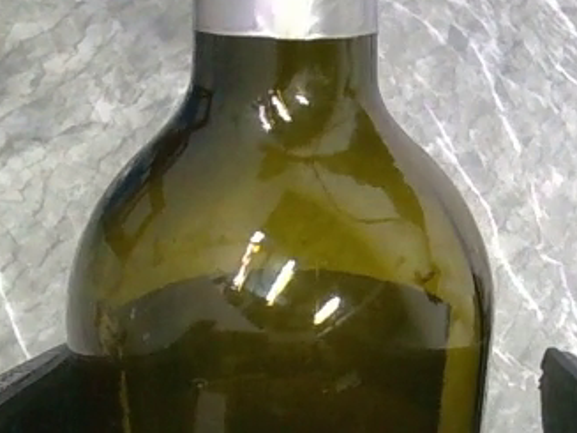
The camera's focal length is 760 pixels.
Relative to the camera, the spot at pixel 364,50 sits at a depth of 0.12 metres.
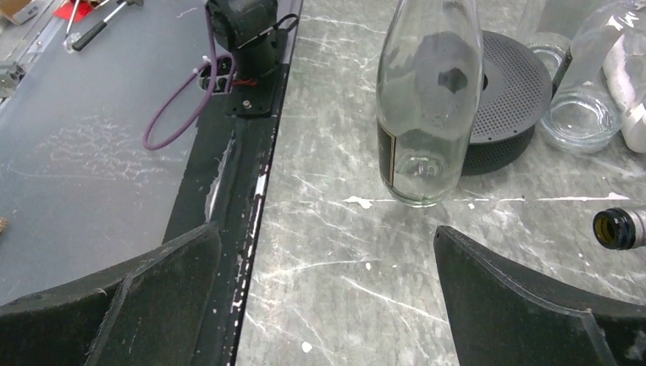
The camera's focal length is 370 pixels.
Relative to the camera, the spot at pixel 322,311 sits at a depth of 0.39 metres.
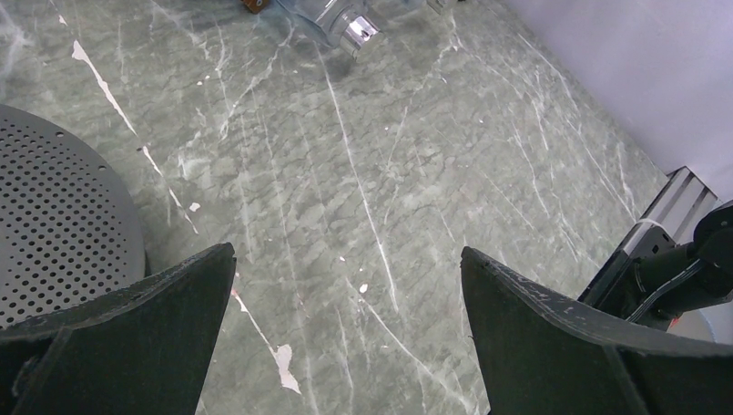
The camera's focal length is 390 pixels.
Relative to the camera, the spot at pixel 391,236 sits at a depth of 0.34 metres.
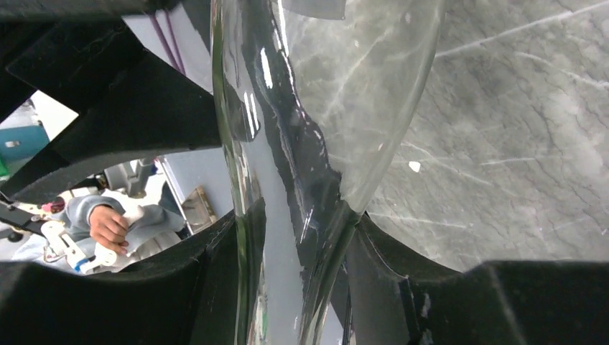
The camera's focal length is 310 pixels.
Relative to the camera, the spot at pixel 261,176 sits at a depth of 0.10 metres.
